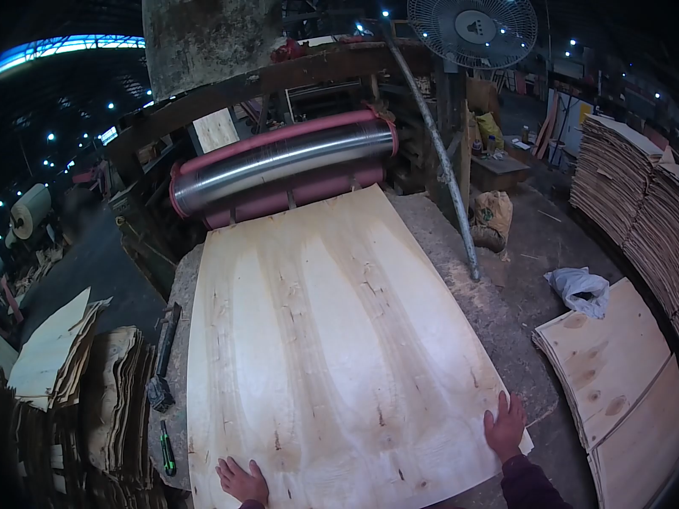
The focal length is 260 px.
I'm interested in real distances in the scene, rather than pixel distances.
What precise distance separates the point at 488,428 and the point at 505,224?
173.2 cm

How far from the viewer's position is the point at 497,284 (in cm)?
119.4

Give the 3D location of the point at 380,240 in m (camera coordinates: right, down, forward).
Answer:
(0.155, -0.055, 0.981)

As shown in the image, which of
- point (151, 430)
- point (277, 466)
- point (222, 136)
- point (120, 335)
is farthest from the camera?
point (222, 136)

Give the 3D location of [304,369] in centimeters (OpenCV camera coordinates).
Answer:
(-9.6, 31.1, 65.1)

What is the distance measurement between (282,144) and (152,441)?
1.315m

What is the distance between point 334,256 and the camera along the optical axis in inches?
37.81

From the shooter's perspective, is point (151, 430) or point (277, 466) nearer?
point (277, 466)

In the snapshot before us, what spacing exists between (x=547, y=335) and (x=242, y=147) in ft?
6.701

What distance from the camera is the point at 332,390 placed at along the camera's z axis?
0.600 meters

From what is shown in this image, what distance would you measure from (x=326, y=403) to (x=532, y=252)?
235.3cm

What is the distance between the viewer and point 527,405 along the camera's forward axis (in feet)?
1.491

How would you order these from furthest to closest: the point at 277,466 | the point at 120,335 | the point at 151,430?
the point at 120,335, the point at 151,430, the point at 277,466

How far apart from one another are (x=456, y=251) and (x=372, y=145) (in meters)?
0.650

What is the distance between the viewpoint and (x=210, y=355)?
2.370ft

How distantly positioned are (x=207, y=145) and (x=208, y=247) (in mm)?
3852

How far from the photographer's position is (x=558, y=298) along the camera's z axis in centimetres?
157.4

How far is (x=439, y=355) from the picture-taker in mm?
616

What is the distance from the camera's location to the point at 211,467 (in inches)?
17.56

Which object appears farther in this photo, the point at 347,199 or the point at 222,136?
the point at 222,136

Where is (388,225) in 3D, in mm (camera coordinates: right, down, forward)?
(194, -117, 1025)

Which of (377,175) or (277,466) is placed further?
(377,175)

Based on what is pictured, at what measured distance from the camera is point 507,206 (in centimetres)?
168.8
